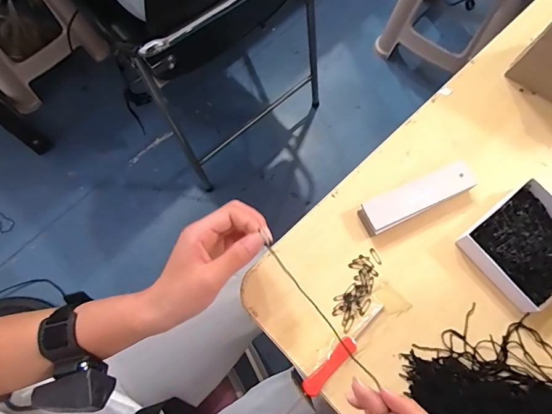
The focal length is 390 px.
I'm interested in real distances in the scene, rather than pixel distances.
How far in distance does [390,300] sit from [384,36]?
112.3 centimetres

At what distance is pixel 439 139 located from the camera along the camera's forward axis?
1.499 ft

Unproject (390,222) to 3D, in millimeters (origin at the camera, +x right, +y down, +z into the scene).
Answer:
(119, 16, 404)

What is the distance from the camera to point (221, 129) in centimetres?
129.2

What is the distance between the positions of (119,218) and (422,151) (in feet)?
3.451

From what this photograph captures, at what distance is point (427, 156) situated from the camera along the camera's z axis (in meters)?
0.450

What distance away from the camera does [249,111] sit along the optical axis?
52.13 inches

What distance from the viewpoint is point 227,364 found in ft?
1.967

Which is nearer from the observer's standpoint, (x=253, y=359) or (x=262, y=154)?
(x=253, y=359)

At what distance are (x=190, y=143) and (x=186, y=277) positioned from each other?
101.0 cm

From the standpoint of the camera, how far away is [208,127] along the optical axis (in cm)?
129.1

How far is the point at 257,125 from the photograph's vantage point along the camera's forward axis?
1.238m

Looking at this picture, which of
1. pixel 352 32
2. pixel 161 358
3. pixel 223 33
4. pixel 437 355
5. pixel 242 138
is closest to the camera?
pixel 437 355

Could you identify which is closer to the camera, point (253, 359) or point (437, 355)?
point (437, 355)

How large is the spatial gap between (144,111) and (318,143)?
1.892 feet

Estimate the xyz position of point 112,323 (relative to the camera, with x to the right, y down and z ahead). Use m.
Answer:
(-0.144, 0.103, 0.342)

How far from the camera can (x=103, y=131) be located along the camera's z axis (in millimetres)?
1300

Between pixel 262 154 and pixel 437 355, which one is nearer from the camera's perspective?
pixel 437 355

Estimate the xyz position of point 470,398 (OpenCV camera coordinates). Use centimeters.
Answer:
(17.8, 17.5, 35.5)

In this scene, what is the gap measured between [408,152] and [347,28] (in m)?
1.127

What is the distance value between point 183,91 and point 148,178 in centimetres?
31.0

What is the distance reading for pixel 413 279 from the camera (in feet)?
1.322

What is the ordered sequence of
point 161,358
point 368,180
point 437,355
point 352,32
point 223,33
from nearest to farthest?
1. point 437,355
2. point 368,180
3. point 161,358
4. point 223,33
5. point 352,32
